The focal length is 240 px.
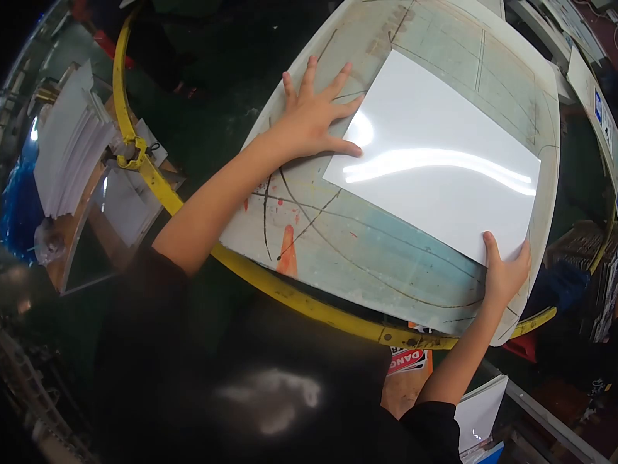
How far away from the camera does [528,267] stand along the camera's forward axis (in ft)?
0.816

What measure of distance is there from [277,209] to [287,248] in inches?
2.10

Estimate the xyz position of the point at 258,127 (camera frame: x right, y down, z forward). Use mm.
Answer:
(-73, -145, 304)

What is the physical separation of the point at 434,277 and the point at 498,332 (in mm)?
216

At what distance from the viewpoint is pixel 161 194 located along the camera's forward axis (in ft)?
1.483

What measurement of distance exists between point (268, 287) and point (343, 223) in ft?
0.774

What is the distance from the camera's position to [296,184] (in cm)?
30.8

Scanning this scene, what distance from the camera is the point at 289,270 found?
0.314 metres

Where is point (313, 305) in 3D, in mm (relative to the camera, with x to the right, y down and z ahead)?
(8, 147, 460)

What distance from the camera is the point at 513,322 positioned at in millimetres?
317

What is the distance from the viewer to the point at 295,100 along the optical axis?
27.7cm

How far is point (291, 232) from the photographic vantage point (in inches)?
12.26

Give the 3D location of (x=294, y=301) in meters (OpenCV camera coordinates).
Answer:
(-0.031, 0.139, 0.462)

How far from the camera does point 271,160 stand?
24.6cm

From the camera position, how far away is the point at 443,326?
331 millimetres
